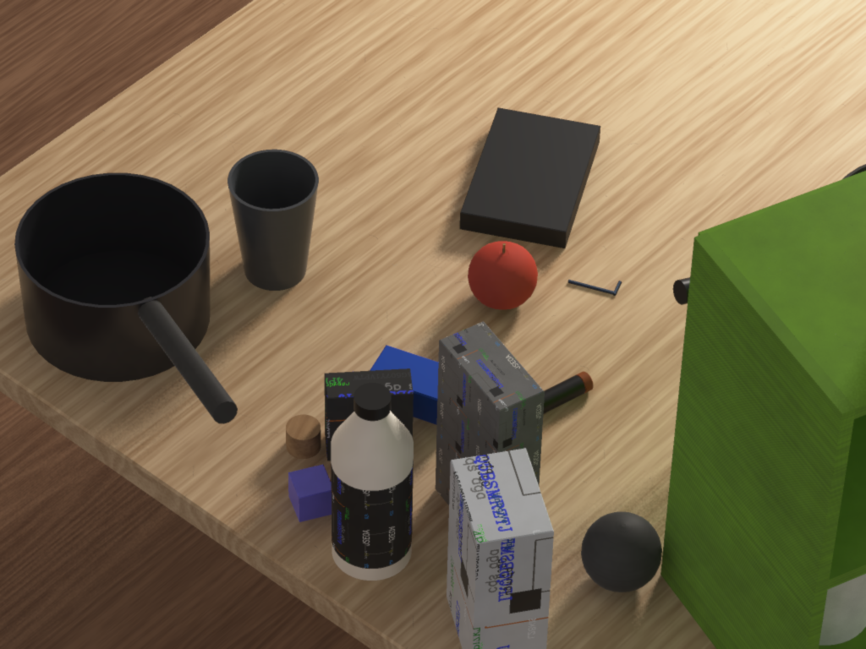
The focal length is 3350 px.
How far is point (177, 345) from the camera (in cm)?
281.9
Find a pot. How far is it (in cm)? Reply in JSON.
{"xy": [119, 282], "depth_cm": 301.7}
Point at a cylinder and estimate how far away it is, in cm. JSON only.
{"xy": [303, 436], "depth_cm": 286.2}
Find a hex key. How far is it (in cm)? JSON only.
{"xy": [597, 288], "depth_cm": 302.4}
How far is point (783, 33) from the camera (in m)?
3.282
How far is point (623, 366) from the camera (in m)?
2.960
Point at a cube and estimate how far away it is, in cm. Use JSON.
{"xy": [310, 493], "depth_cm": 280.7}
